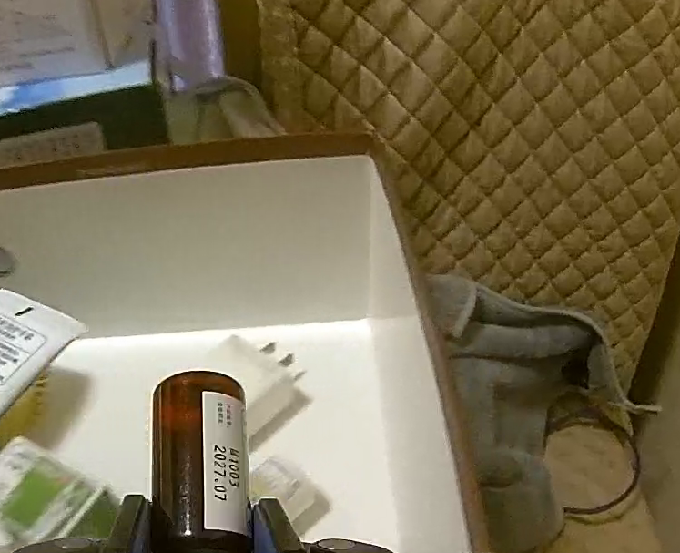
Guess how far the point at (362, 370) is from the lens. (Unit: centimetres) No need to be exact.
35 cm
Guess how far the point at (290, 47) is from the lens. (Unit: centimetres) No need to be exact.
50 cm
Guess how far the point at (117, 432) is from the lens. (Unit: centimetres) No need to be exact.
32 cm
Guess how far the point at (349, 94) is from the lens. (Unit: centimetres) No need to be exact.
53 cm
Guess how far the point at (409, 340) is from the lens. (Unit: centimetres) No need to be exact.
25 cm
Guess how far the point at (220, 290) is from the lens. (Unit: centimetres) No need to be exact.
35 cm
